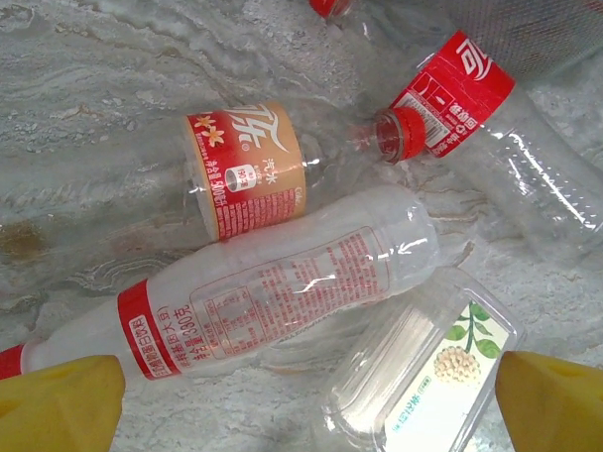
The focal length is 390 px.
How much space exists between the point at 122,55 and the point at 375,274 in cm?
19.4

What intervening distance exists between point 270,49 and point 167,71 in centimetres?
6.8

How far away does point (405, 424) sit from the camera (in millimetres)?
162

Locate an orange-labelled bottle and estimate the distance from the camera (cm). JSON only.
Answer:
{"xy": [243, 169], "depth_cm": 16.9}

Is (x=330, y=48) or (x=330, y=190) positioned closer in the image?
(x=330, y=190)

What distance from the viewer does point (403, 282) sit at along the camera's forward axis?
7.39 inches

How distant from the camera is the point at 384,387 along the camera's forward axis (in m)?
0.169

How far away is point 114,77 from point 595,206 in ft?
0.973

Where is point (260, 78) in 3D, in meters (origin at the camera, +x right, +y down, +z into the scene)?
(-0.026, -0.094, 0.249)

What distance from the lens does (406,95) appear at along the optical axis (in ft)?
0.733

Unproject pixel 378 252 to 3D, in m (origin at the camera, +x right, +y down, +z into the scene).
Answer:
(0.035, 0.012, 0.176)

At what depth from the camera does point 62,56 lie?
0.221 metres

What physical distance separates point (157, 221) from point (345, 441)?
13.1 cm

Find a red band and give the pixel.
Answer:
(149, 330)

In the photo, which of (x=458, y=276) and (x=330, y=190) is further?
(x=330, y=190)

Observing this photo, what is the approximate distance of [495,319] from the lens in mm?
184

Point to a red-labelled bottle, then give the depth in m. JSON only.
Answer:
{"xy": [461, 81], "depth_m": 0.210}

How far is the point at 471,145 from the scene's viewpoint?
0.220 metres

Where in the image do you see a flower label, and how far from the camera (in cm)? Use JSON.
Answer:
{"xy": [426, 378], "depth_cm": 16.9}

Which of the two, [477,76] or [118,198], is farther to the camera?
[477,76]

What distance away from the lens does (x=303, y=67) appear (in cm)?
25.8
